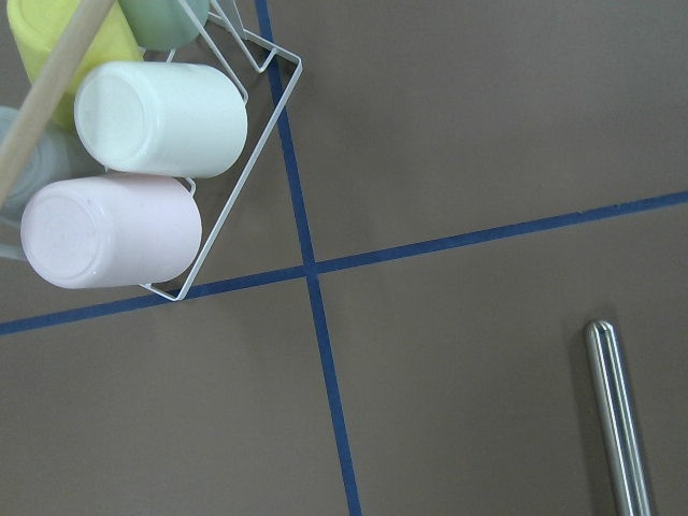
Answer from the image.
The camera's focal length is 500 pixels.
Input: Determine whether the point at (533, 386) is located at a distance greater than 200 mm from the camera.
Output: yes
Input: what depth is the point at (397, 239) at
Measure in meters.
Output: 0.422 m
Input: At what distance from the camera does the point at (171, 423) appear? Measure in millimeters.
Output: 411 mm
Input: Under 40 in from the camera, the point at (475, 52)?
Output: yes
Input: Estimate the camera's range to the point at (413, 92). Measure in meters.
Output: 0.430 m
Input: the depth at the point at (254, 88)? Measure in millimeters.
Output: 429 mm
